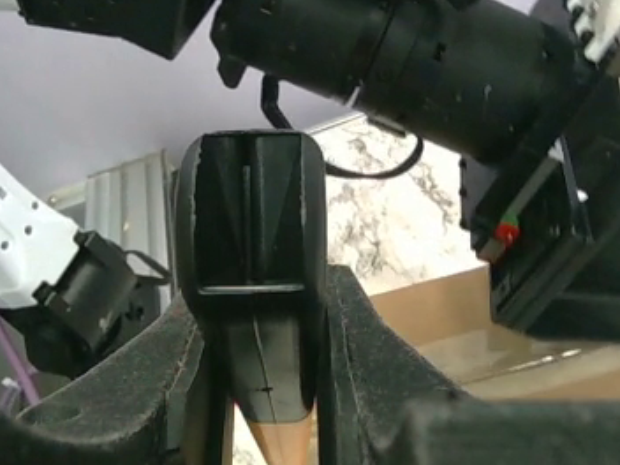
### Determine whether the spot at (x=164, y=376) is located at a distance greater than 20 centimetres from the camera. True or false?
false

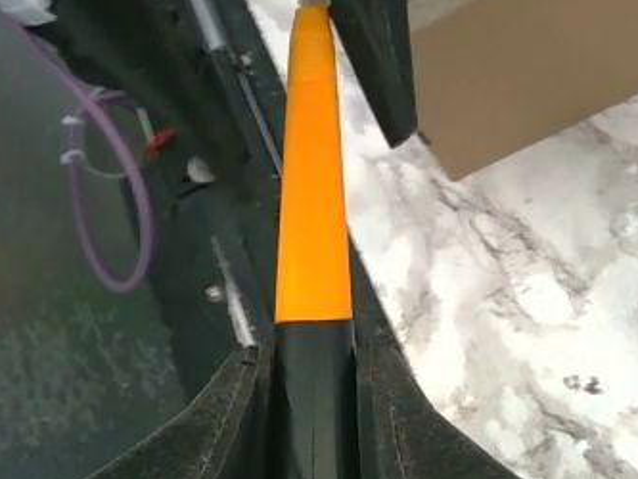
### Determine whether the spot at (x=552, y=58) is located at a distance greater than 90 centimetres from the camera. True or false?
false

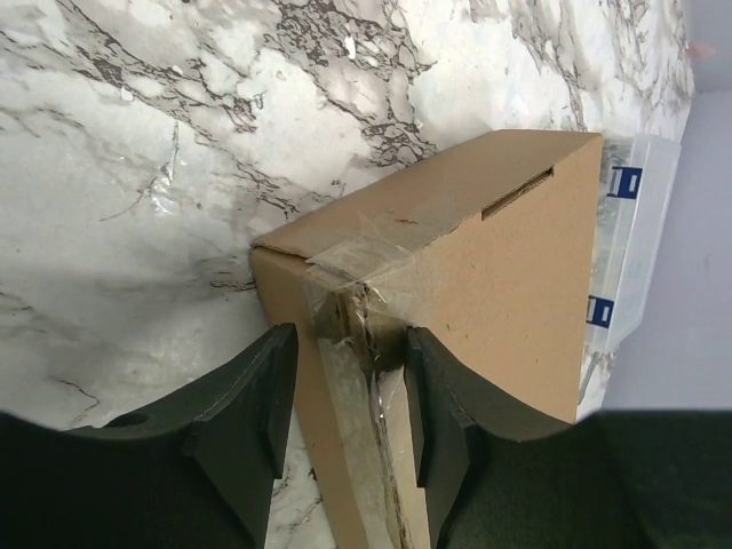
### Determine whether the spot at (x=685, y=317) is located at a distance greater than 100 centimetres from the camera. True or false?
false

